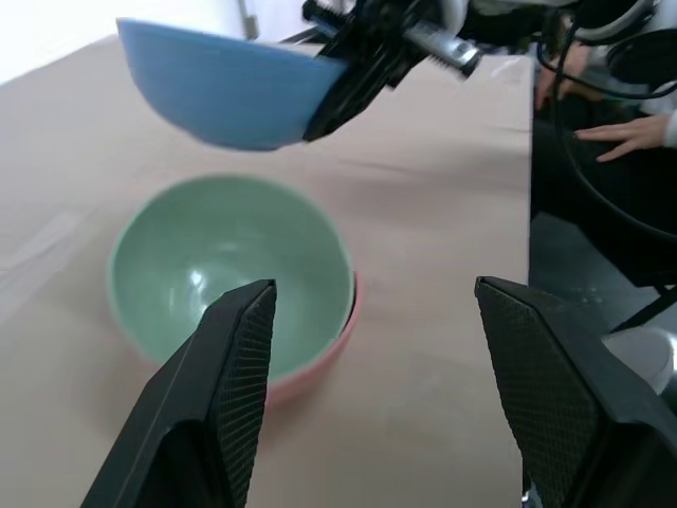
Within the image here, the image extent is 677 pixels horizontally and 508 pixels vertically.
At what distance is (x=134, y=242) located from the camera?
0.787 feet

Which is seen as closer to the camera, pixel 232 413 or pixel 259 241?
pixel 232 413

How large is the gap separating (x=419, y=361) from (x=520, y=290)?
0.183 m

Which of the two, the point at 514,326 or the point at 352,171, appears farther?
the point at 352,171

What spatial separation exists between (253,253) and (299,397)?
0.098 metres

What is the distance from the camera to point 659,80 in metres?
0.333

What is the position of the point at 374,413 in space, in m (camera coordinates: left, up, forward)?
(-0.021, -0.090, 0.238)

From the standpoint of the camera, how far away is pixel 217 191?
25.9 cm

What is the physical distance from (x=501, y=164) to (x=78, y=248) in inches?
15.73

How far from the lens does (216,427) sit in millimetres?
60

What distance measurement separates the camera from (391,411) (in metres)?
0.239

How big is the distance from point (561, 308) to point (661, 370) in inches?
14.28

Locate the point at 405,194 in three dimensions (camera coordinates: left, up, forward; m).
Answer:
(-0.062, 0.057, 0.386)

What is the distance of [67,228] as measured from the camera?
376mm

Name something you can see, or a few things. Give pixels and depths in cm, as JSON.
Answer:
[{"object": "pink bowl", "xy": [330, 355], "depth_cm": 23.7}]

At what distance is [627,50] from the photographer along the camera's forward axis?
1.025 ft

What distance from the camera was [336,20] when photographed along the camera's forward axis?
245 mm

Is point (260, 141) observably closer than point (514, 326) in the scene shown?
No
